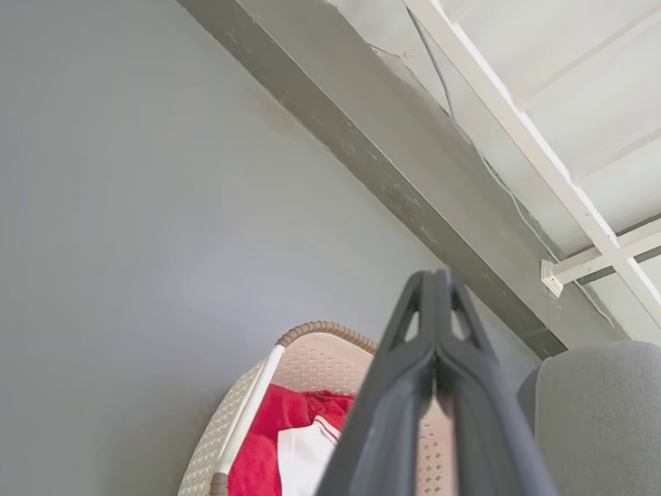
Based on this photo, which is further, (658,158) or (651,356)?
(658,158)

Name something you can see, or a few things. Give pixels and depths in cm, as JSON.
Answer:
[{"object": "basket", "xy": [238, 420], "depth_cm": 34.8}]

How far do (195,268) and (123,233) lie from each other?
3.21 inches

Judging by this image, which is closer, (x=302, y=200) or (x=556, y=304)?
(x=302, y=200)

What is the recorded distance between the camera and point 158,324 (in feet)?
1.65

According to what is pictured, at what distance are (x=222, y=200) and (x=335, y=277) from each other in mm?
189

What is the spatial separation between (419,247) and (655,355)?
1.431ft

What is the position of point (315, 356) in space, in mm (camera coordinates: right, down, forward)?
(-15, 120, 497)

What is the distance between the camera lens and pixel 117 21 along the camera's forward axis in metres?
0.64

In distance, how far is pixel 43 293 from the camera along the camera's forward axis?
0.46 m

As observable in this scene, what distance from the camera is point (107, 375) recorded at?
0.46 m

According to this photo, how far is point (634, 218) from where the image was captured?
99.2 centimetres

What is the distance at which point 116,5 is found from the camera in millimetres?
649

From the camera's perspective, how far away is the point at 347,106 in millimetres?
750

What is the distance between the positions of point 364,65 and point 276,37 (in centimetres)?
20.3

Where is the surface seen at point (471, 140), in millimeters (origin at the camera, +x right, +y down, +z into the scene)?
(332, -261, 1025)

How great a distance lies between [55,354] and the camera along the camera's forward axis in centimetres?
44.0

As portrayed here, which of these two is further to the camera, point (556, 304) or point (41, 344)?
point (556, 304)
